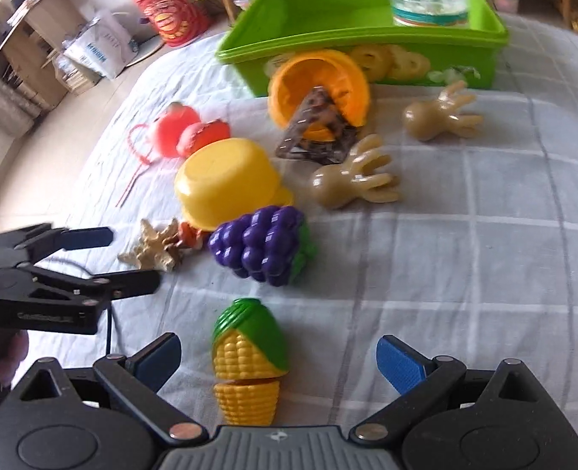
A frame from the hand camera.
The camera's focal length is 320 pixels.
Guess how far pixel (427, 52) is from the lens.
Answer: I'd estimate 0.200 meters.
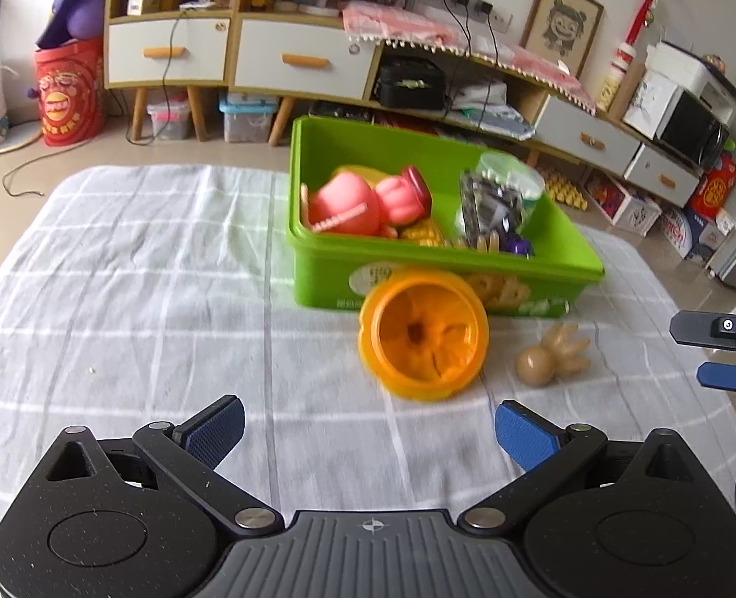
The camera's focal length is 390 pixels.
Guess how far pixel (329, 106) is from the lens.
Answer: I'd estimate 1.033 meters.
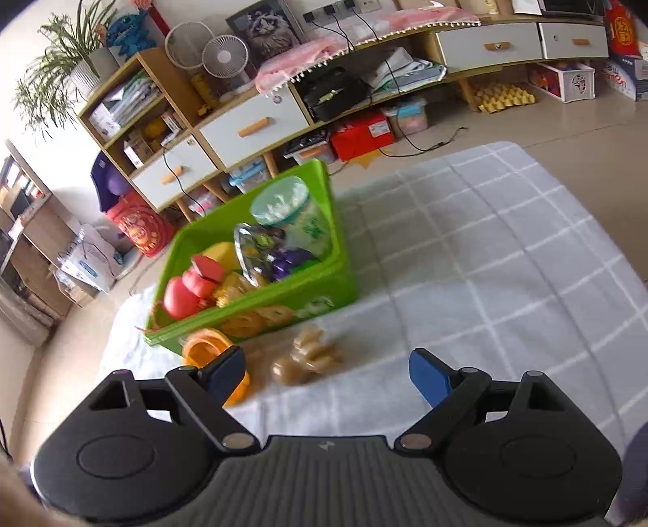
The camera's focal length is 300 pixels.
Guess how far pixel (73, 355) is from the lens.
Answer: I'd estimate 1.306 meters.
